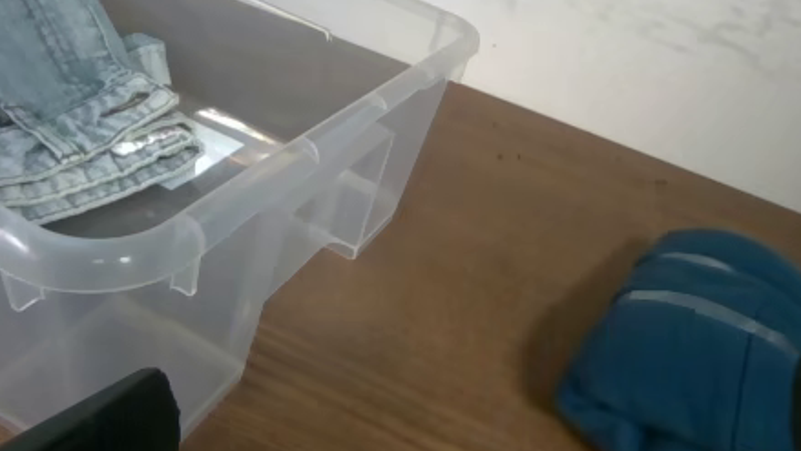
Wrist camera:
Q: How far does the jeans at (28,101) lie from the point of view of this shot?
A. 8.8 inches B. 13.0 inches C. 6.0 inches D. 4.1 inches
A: B
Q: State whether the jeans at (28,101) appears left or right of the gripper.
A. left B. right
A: A
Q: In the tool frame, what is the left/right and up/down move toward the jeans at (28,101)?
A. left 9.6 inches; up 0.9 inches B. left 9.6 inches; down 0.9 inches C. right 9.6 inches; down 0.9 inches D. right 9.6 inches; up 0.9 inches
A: B
